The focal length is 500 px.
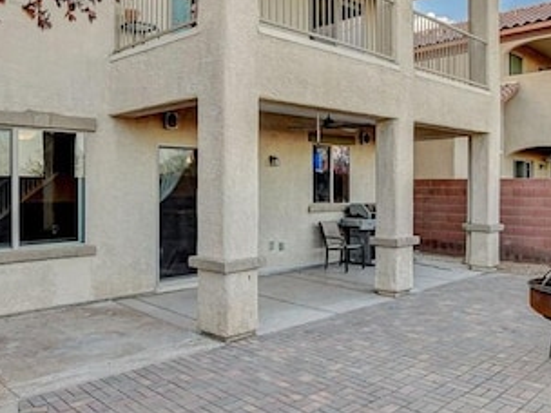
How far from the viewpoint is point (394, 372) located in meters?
5.36

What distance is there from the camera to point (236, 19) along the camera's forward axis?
590cm

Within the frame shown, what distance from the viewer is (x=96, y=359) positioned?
18.1 ft

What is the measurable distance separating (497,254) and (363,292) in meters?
4.46

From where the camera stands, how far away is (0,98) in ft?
22.5

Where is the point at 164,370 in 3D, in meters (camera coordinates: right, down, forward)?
(-1.17, 1.70, 5.28)

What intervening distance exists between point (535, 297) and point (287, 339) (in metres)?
2.83

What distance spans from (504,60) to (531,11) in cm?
177

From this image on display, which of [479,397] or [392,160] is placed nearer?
[479,397]

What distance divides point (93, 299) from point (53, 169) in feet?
7.07

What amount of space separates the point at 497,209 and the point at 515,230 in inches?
47.2

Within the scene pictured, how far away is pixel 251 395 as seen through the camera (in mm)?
4709

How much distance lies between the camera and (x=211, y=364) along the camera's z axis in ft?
17.9

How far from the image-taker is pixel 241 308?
6.31 m

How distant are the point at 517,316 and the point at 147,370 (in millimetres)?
5406

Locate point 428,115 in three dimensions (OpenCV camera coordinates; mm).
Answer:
(2830, -1726, 9480)

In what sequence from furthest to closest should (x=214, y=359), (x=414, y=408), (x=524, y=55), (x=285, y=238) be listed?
(x=524, y=55) → (x=285, y=238) → (x=214, y=359) → (x=414, y=408)

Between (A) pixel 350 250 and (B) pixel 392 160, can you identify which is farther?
(A) pixel 350 250

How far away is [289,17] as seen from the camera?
10.6m

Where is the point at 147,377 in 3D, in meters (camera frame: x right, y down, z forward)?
(-1.29, 1.71, 5.08)

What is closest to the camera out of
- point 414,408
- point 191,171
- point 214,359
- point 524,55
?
point 414,408

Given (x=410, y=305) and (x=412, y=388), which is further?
(x=410, y=305)

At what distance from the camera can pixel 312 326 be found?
276 inches
